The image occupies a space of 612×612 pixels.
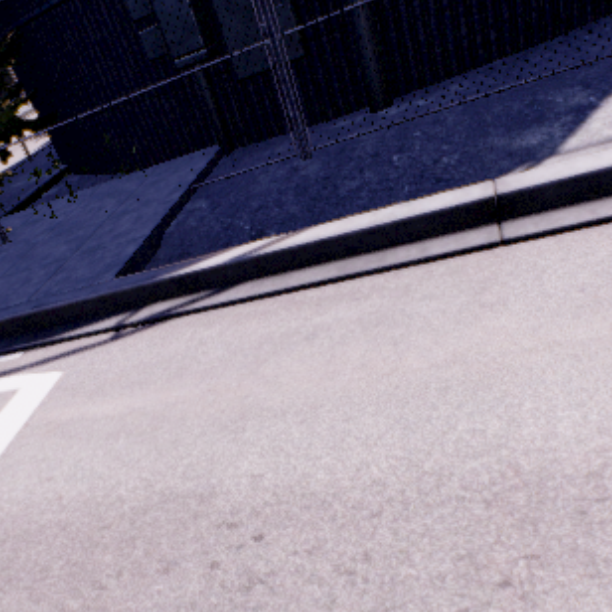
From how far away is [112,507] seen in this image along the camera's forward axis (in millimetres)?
3951

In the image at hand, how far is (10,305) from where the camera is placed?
7.63m

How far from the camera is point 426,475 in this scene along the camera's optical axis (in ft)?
11.3

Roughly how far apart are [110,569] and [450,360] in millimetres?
2551

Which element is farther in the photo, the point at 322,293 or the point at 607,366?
the point at 322,293

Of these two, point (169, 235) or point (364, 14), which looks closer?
point (169, 235)

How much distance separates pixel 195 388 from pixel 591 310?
9.24ft

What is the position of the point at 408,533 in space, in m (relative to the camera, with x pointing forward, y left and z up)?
(3.12, -0.51, -1.15)

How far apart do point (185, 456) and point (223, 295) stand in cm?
235

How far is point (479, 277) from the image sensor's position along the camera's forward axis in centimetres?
522

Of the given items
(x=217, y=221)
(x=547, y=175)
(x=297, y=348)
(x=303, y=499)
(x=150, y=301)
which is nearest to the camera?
(x=303, y=499)

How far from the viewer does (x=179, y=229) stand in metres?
8.53

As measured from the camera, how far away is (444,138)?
27.5 ft

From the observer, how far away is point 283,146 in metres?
10.4

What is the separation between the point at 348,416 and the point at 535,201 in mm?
2710

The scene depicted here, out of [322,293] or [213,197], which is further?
[213,197]

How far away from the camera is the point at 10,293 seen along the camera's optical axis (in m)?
8.07

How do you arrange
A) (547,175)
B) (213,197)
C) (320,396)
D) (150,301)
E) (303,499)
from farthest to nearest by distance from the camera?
(213,197) → (150,301) → (547,175) → (320,396) → (303,499)

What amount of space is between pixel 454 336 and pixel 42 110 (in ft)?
42.0

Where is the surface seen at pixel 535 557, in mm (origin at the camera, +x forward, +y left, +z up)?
(2811, -1015, -1132)

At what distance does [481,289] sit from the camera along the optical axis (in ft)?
16.6

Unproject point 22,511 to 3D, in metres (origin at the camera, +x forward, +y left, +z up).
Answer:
(4.20, 2.05, -1.48)

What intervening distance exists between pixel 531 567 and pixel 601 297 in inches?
89.1
